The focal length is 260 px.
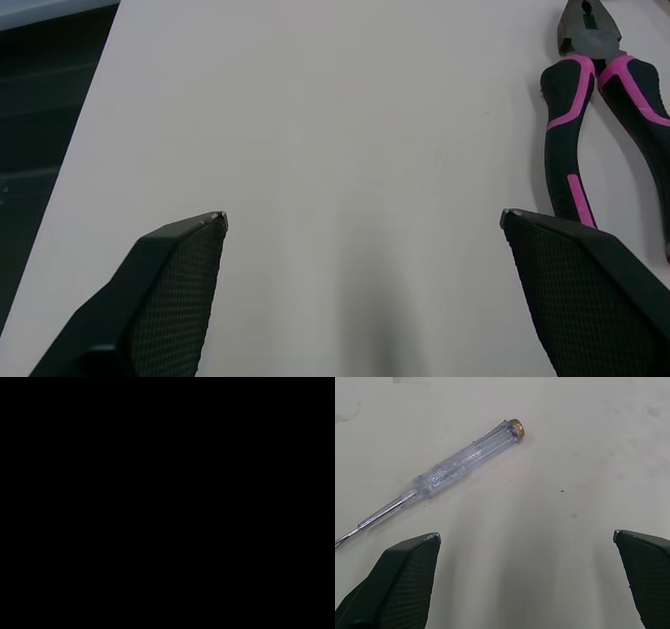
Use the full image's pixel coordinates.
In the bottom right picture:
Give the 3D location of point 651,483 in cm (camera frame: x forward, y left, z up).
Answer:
(14.4, -8.2, 1.1)

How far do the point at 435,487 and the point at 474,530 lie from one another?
0.031m

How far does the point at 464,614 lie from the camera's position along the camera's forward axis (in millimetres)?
119

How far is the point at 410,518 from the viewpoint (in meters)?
0.142

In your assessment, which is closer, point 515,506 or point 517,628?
point 517,628

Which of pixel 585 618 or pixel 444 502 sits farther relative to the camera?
pixel 444 502

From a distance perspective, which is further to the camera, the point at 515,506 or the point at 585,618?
the point at 515,506

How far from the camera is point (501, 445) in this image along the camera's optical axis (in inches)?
6.00

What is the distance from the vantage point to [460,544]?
13.5 centimetres

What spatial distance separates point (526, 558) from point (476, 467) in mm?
60

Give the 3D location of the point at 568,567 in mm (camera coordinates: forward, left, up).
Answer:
(125, -32, -31)

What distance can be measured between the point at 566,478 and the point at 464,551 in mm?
69

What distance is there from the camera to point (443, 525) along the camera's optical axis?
140 millimetres

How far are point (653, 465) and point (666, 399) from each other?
0.050 meters

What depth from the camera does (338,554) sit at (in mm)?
134

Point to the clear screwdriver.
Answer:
(435, 478)

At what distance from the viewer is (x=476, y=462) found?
0.150m

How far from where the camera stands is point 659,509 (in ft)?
0.451
